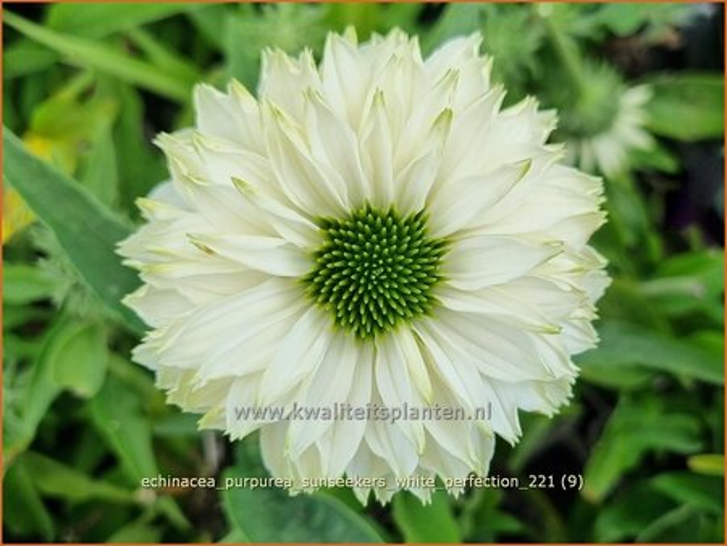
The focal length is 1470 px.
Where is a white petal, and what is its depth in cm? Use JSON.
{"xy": [257, 252], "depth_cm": 25.0}
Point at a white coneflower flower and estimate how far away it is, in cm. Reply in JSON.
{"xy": [367, 259], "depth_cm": 26.8}
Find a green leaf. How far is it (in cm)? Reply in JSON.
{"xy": [104, 58], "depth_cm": 33.6}
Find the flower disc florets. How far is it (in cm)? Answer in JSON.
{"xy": [375, 268], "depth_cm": 27.1}
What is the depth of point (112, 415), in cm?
33.1
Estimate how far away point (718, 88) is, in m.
0.391
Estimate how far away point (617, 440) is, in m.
0.347
